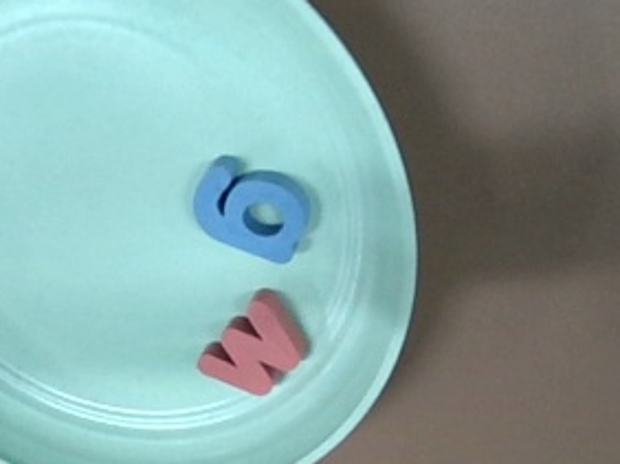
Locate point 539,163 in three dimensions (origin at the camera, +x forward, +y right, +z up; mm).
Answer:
(236, 59, 17)

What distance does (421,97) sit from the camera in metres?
0.233

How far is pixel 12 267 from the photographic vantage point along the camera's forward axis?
0.278 m

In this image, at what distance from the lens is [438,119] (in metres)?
0.235

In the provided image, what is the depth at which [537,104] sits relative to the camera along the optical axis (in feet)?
0.752

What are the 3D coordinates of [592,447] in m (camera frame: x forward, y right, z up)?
(0.272, 0.085, -0.066)

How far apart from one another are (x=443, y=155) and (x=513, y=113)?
0.068 ft

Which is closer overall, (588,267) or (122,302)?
(588,267)

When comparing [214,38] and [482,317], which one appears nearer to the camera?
[214,38]

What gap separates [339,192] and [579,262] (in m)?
0.068

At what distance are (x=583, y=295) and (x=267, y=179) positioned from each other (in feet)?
0.309

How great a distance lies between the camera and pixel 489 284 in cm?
25.3

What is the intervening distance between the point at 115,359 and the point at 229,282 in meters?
0.055

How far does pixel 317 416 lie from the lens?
0.259m

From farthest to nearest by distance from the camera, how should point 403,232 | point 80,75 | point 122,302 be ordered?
point 122,302
point 80,75
point 403,232

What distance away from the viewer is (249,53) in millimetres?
229

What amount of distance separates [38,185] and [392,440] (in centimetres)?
14.2

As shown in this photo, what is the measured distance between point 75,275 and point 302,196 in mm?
85

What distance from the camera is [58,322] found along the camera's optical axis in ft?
0.930

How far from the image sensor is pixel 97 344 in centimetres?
28.4

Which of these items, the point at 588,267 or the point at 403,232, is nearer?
the point at 403,232

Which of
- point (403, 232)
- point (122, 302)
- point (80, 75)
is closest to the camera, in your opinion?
point (403, 232)

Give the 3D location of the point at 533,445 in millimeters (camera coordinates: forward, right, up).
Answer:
(276, 69, -67)
